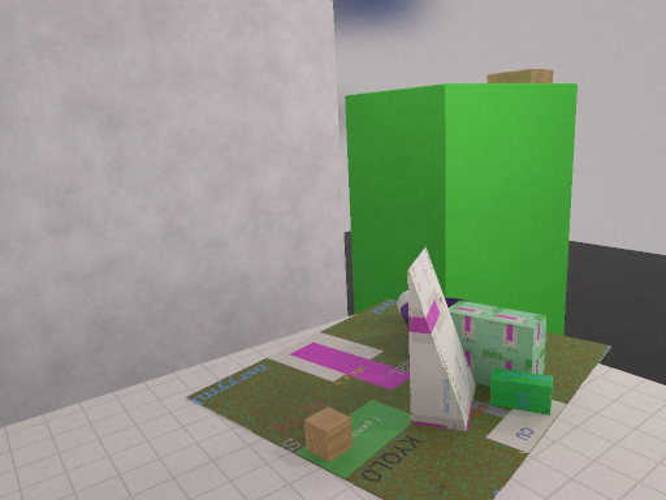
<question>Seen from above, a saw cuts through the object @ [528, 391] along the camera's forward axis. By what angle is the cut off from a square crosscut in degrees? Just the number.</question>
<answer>25</answer>
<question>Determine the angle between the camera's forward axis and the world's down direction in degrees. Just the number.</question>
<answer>76</answer>
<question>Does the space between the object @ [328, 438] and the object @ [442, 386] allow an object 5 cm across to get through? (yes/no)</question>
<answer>yes</answer>
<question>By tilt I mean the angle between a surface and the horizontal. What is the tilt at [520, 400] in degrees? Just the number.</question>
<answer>90</answer>
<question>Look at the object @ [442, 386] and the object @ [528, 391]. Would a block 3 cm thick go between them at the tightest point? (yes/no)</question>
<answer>no</answer>
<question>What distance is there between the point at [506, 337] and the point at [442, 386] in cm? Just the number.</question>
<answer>12</answer>
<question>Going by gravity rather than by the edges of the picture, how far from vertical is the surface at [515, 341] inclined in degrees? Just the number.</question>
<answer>0</answer>
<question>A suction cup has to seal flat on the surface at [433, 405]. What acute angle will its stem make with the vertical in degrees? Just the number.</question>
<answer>90</answer>
